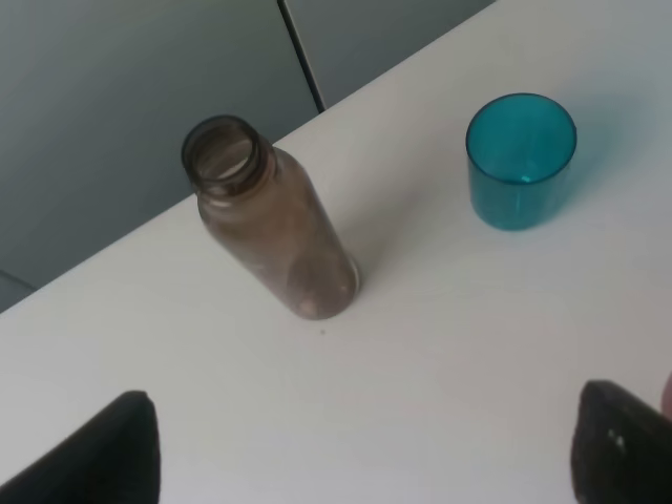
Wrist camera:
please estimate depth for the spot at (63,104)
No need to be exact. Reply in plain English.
The range from the camera to the spot at (63,104) is 22 inches.
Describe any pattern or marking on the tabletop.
The tabletop is plain white with no obvious pattern.
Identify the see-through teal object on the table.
It is a cup.
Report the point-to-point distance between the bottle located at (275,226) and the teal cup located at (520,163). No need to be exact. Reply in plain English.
As the crow flies, the bottle located at (275,226) to the teal cup located at (520,163) is 9 inches.
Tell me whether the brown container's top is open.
Yes, the brown container has no lid on it.
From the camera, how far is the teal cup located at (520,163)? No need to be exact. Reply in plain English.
The estimated depth of the teal cup located at (520,163) from the camera is 19 inches.
